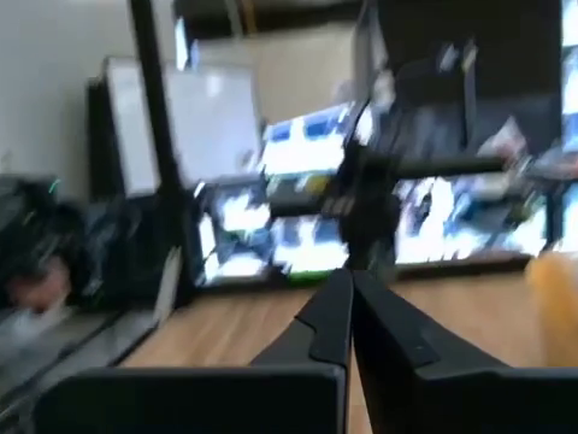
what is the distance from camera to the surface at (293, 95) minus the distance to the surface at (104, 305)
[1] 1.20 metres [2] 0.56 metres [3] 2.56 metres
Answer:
[3]
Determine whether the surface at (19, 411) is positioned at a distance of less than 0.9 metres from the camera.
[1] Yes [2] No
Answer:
[1]
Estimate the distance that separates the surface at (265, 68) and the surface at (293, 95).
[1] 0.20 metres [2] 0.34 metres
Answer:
[2]
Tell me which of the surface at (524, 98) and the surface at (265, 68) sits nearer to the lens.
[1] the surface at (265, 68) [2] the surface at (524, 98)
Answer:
[2]
